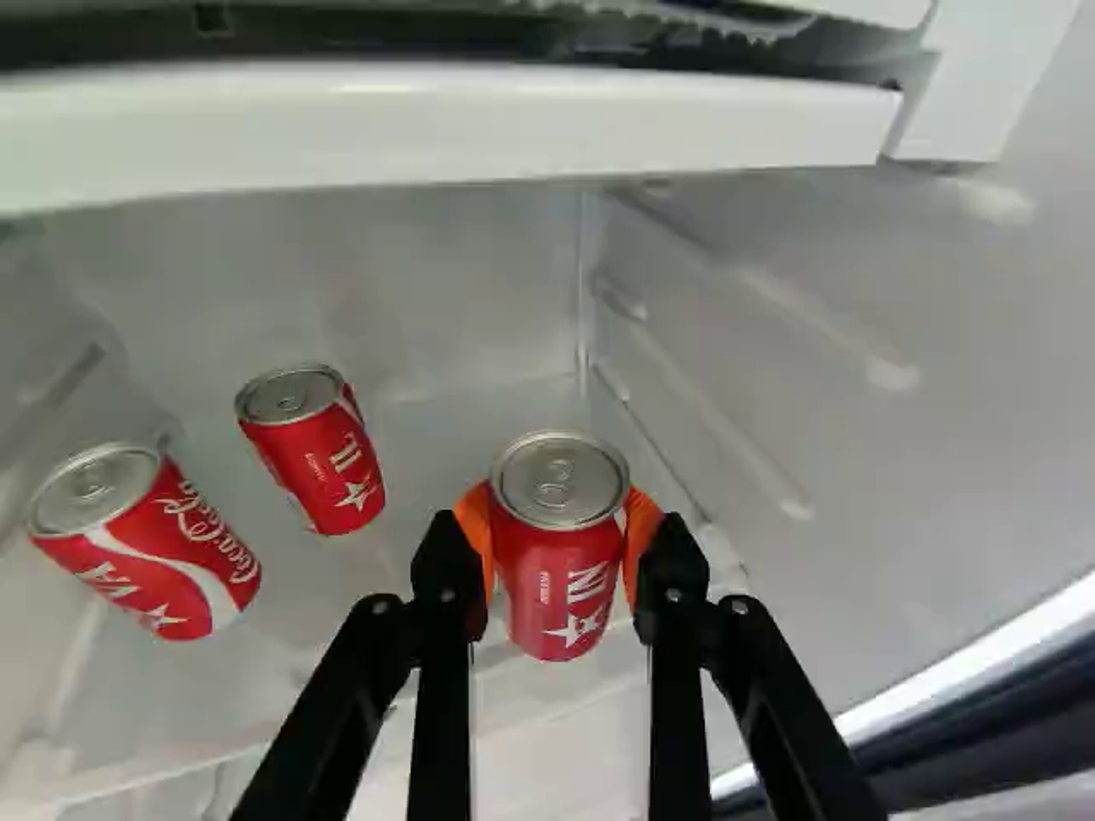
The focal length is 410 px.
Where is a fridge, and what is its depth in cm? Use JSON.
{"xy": [770, 247], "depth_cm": 19.9}
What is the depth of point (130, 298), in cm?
33.8
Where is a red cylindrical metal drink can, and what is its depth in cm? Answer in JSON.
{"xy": [560, 483], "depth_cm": 17.7}
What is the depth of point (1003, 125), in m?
0.11
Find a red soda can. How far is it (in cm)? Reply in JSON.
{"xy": [298, 414], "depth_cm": 22.3}
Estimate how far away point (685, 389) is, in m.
0.29
